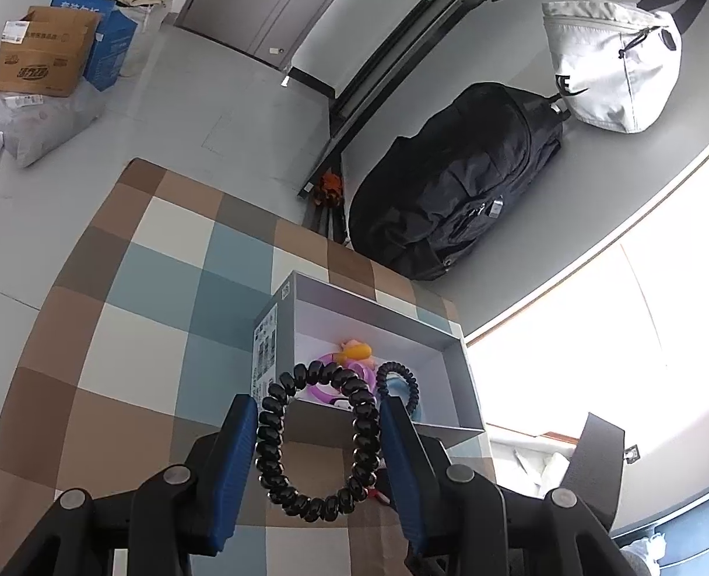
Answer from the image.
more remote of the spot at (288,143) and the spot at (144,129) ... the spot at (288,143)
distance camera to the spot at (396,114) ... 117.6 centimeters
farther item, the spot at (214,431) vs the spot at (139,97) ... the spot at (139,97)
